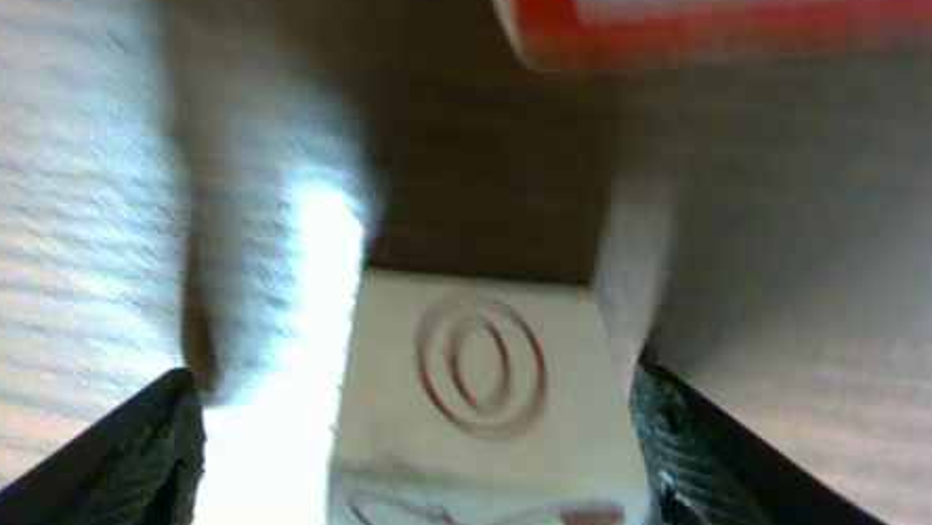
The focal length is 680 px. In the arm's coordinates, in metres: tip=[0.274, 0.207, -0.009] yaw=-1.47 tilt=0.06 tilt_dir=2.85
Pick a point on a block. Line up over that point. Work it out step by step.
Block: pixel (485, 463)
Where the gripper would land: (402, 400)
Error right in the picture ≈ 0.009 m
Error up in the picture ≈ 0.019 m, after correcting for the viewing angle (in raw pixels, the point is below the landing spot)
Picture right, in the arm's axes = (cos(yaw), sin(yaw)) = (cos(-1.47), sin(-1.47)) = (0.101, -0.995)
Picture up, in the arm's axes = (-sin(yaw), cos(yaw)) = (0.995, 0.101)
Move = error right * picture right + error up * picture up = 0.009 * (0.101, -0.995) + 0.019 * (0.995, 0.101) = (0.020, -0.007) m
Goal = tip + move = (0.274, 0.207) + (0.020, -0.007) = (0.294, 0.200) m
Length of the move = sqrt(0.020^2 + (-0.007)^2) = 0.021 m
Lined up before moving (within 0.02 m)? 0.021 >= 0.02, so no
